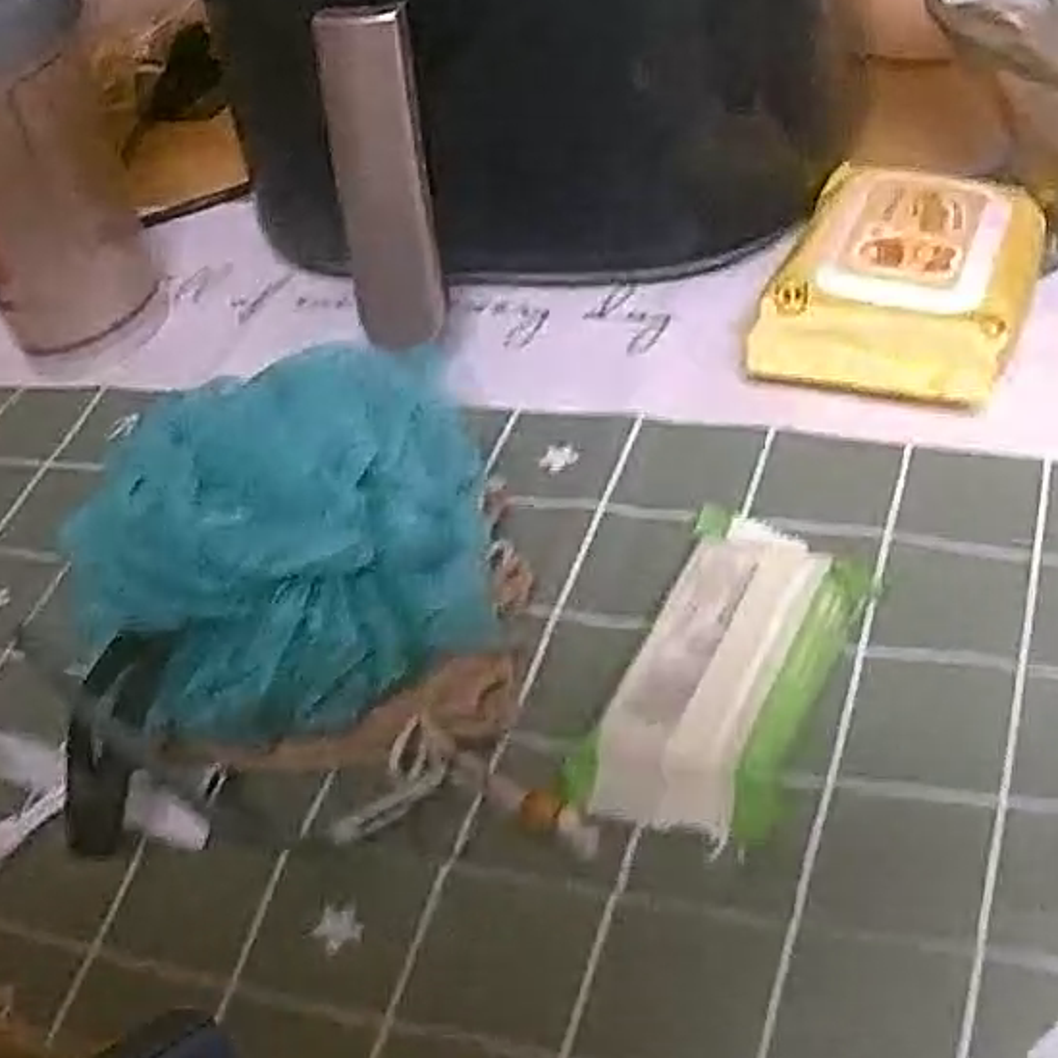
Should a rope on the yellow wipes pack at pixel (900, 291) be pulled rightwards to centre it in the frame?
No
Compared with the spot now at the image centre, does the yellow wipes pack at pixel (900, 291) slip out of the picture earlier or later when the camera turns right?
Later
